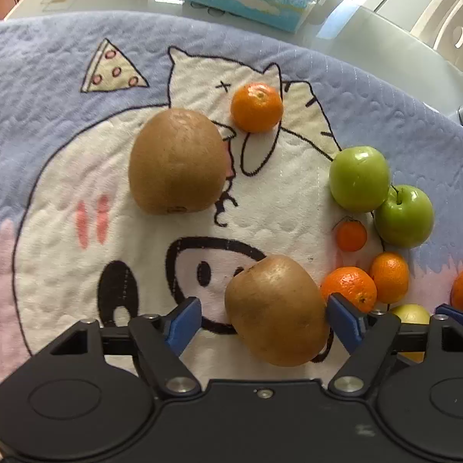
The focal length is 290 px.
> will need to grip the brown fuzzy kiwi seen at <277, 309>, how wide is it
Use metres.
I'd put it at 0.052 metres.
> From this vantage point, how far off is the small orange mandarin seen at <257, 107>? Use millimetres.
Close to 181 millimetres.
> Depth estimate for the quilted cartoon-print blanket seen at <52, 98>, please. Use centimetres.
15.4 centimetres.
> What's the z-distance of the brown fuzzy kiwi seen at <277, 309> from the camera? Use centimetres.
About 14.1 centimetres.
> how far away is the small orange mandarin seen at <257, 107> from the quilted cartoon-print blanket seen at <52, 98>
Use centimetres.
About 15.8 centimetres.
